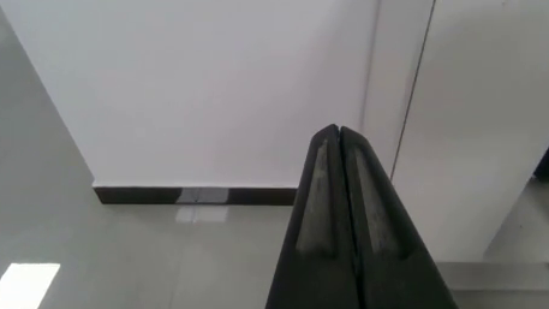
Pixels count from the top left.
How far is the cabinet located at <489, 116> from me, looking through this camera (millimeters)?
about 526 millimeters

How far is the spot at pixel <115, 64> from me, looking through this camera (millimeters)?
about 803 millimeters

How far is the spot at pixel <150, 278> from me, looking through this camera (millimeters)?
about 946 millimeters

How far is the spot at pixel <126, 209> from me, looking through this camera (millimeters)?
about 1095 millimeters

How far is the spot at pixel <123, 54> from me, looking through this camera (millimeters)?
about 787 millimeters

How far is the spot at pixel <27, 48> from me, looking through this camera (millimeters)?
about 782 millimeters

